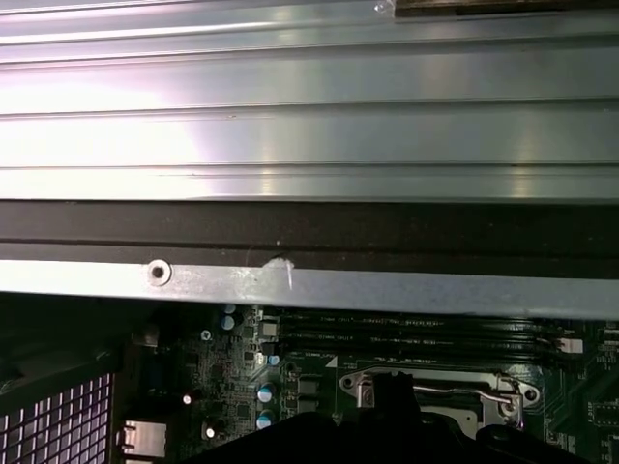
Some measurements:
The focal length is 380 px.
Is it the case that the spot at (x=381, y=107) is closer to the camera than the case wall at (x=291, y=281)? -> no
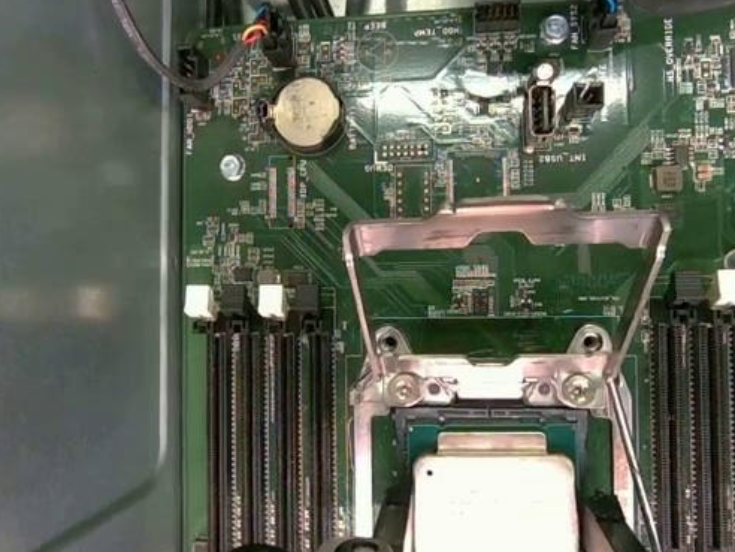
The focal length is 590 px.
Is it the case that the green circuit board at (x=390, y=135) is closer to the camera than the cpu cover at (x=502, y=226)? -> no
